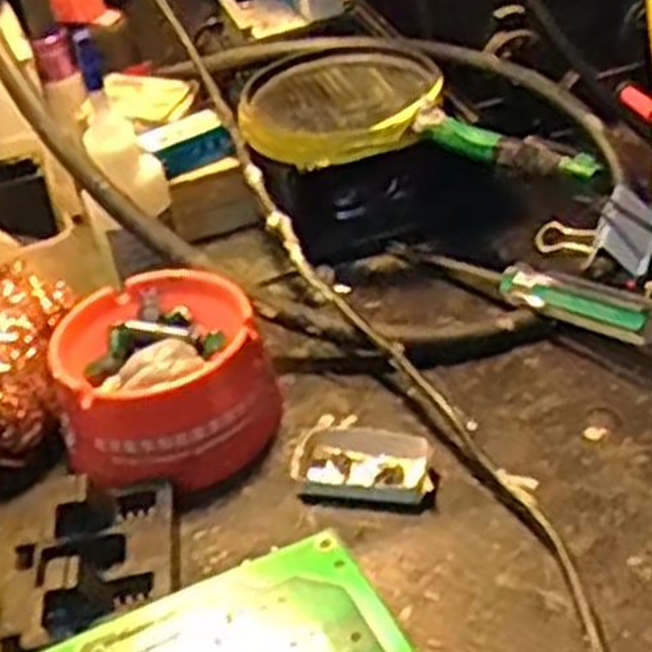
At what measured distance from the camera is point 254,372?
1.349 ft

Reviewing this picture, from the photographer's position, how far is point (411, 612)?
346 millimetres

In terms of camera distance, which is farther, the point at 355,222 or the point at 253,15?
the point at 253,15

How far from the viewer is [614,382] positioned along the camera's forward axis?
0.423 metres

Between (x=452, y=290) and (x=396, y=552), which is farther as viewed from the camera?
(x=452, y=290)

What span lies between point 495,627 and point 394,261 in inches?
8.38

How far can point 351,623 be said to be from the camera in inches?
12.13

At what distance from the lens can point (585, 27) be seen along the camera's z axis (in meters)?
0.564

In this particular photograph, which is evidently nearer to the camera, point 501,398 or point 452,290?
point 501,398

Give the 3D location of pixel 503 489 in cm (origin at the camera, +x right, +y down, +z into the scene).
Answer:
(6.3, 5.8, 37.8)

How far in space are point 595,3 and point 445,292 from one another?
18.7 centimetres

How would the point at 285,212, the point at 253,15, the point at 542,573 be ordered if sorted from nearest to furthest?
the point at 542,573 < the point at 285,212 < the point at 253,15

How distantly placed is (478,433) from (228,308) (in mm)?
112

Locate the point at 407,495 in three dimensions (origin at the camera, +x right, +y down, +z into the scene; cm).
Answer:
(3.0, 6.1, 38.3)

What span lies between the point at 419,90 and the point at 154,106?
146mm

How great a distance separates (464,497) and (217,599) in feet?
0.358

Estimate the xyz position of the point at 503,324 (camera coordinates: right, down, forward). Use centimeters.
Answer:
(7.6, -0.1, 44.8)

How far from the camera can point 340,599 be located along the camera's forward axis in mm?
314

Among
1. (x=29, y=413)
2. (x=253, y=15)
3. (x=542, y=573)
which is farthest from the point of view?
(x=253, y=15)

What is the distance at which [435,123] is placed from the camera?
0.456 metres

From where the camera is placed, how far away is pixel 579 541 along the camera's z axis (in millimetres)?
361

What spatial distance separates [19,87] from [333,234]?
16.4 centimetres

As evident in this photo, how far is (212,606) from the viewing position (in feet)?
1.030
